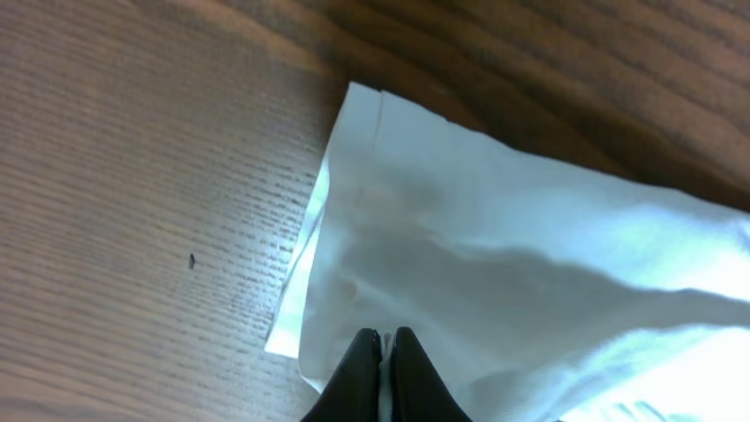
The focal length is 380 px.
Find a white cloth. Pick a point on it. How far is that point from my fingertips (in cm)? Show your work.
Where the fingertips would meet: at (374, 346), depth ≈ 9.5 cm
White cloth: at (560, 273), depth ≈ 15.8 cm
Ahead = object depth - fingertip depth = 15.8 - 9.5 = 6.3 cm
Right of the fingertips ≈ 7.7 cm
Down from the fingertips ≈ -0.8 cm
Straight-line distance = sqrt(ahead^2 + right^2 + down^2) = sqrt(6.3^2 + 7.7^2 + (-0.8)^2) = 10.0 cm
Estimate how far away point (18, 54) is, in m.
0.134
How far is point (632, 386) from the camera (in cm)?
17.6
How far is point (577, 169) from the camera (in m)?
0.149
